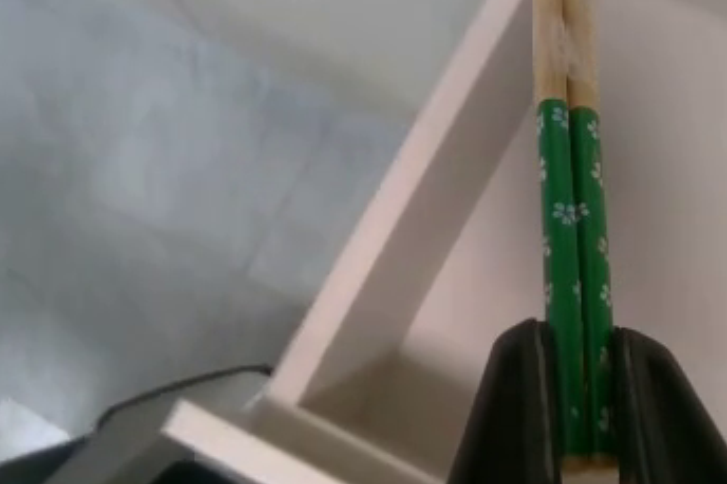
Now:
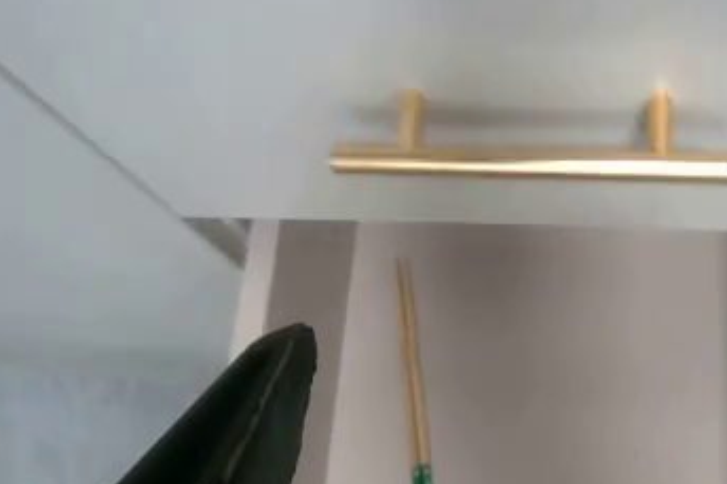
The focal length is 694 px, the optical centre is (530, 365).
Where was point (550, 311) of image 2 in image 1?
out of view
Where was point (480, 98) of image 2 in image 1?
out of view
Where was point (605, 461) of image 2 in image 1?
out of view
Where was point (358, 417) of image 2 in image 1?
[526, 166]
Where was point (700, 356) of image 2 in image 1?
out of view
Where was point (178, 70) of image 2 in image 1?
out of view
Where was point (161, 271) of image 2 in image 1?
out of view
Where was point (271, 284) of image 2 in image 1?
out of view
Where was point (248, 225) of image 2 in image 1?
out of view
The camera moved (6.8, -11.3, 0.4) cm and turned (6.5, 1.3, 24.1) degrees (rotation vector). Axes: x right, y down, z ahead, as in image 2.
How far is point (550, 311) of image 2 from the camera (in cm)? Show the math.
In image 1: out of view, so can't triangulate
Depth ≈ 54.3 cm
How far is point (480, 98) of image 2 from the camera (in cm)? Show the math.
In image 1: out of view, so can't triangulate
Depth ≈ 26.9 cm
